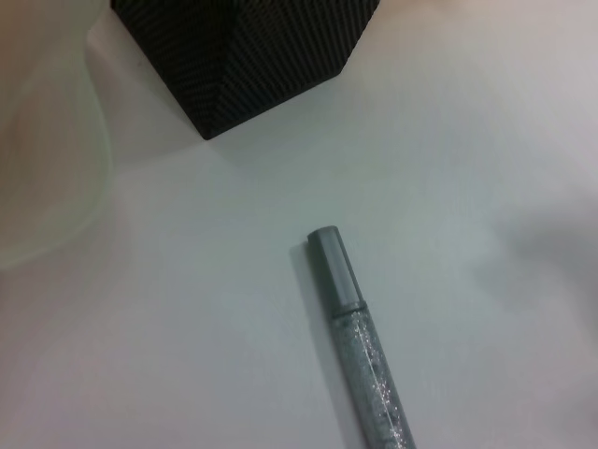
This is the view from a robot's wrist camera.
The spot at pixel (396,316) is how far from the camera? Answer in a sentence.
I'd estimate 21.9 cm.
Distance of the spot at pixel (477,37) from the lens? Tell me briefly.
About 28.2 cm from the camera.
Give me the depth of the spot at pixel (513,152). Tell me briefly.
Approximately 26.2 cm.
Looking at this photo, what's the depth of the spot at pixel (167,127)? Answer in a sentence.
I'd estimate 22.3 cm.
Roughly how far is the spot at pixel (167,127) from the spot at pixel (396,316) in the actual scene? Tell me briefly.
Somewhere around 11.5 cm.
